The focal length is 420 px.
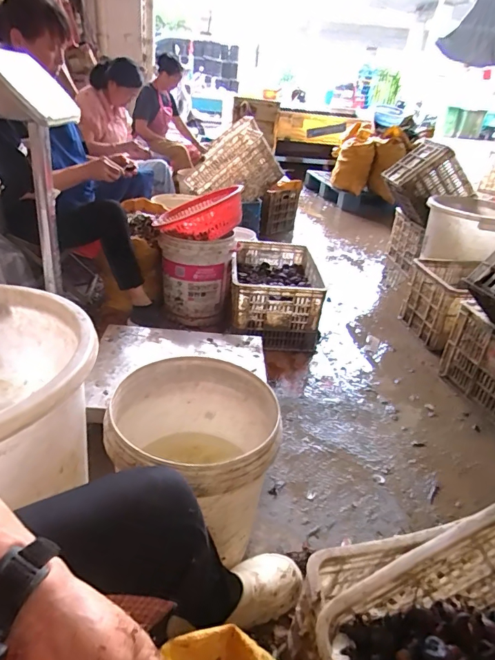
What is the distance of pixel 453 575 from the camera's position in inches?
20.37

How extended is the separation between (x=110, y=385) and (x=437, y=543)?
900 millimetres

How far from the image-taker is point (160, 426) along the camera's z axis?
0.960m

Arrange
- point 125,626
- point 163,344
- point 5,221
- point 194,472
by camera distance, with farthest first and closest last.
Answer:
point 5,221 → point 163,344 → point 194,472 → point 125,626

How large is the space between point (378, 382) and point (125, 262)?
1058mm

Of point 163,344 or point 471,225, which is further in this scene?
point 471,225

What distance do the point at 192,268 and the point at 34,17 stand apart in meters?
0.942

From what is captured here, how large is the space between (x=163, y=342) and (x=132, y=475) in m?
0.930

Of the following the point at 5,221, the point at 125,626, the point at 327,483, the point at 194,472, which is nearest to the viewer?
the point at 125,626

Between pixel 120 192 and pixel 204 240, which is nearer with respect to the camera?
pixel 204 240

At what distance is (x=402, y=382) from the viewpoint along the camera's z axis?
1636mm

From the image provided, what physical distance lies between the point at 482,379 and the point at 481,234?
0.795 meters

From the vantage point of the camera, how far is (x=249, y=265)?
6.646 feet

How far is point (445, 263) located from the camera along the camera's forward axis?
2.012 meters

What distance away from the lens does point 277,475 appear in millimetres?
1122

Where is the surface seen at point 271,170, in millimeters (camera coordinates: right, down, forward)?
(153, -998, 2646)

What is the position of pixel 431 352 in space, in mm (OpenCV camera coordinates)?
(802, 98, 1848)

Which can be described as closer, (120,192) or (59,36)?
(59,36)

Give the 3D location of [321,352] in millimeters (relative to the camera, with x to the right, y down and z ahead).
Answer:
(300, 91, 1716)

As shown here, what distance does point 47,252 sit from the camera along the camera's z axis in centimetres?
108.4

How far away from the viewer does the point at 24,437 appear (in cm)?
56.0

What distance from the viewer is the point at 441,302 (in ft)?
5.784

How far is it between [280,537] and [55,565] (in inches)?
29.05
